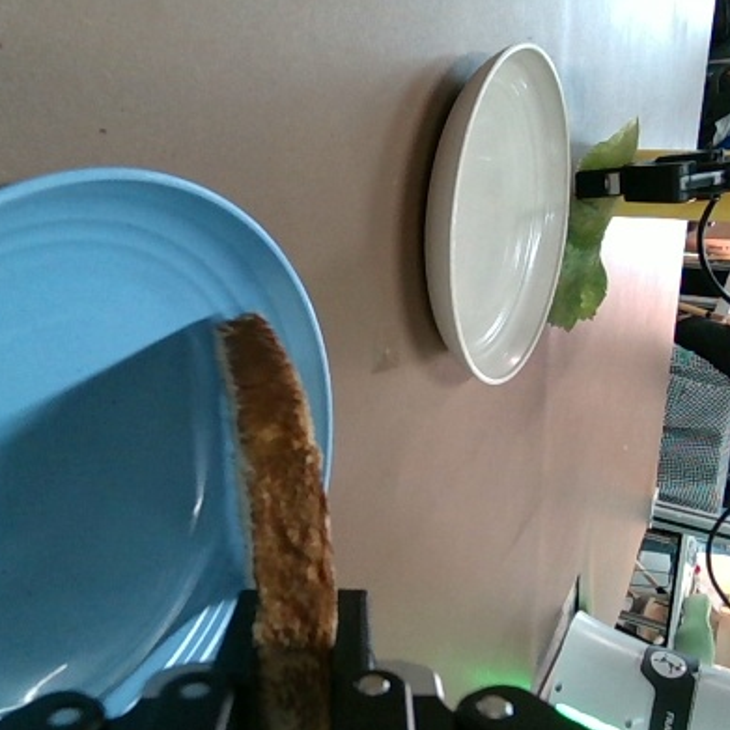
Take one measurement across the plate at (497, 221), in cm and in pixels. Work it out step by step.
Real size ≈ 19.8 cm
Edge pixels: (479, 378), (516, 46)
Size in the image = √((516 - 479)² + (378 - 46)²) = 334 px
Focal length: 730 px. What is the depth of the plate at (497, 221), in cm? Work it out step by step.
Depth = focal length · real size / size in the image = 730 · 19.8 / 334 = 43.3 cm
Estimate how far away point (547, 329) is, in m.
0.640
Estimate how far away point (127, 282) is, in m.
0.218
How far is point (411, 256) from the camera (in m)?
0.391
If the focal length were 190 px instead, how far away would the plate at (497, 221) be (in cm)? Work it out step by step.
Depth = focal length · real size / size in the image = 190 · 19.8 / 334 = 11.3 cm
